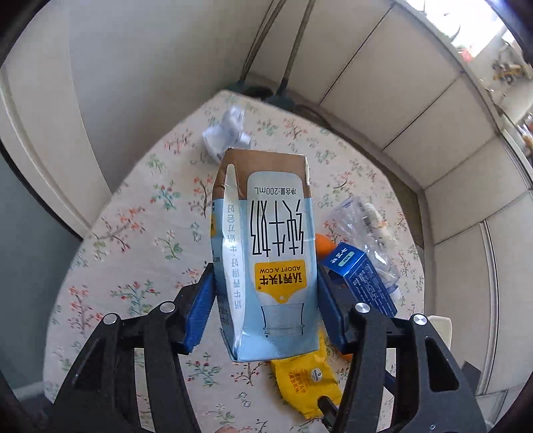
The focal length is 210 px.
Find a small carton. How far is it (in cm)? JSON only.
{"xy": [262, 208], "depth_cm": 10.2}
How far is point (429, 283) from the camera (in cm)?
72.4
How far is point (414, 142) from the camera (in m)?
0.774
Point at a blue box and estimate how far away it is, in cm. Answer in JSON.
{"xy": [348, 262], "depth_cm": 24.0}
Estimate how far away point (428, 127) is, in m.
0.671
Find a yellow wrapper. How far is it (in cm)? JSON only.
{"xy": [304, 378], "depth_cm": 19.3}
